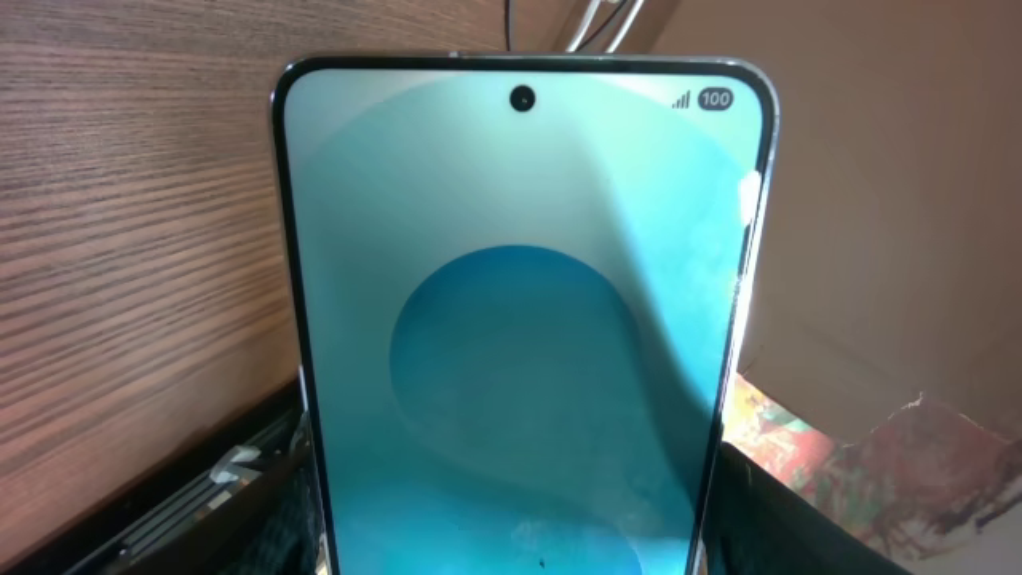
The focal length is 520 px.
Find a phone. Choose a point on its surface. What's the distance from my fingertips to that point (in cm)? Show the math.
Where the fingertips would meet: pixel (507, 471), depth ≈ 9.5 cm
Phone: pixel (522, 194), depth ≈ 7.4 cm
Forward = object depth − fingertip depth = 7.4 − 9.5 = -2.1 cm
Right of the fingertips ≈ 0.2 cm
Down from the fingertips ≈ -4.7 cm
Straight-line distance = √(forward² + right² + down²) = √((-2.1)² + 0.2² + (-4.7)²) = 5.2 cm
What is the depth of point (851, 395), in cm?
82.5
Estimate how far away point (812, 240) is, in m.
0.763
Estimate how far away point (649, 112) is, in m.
0.071
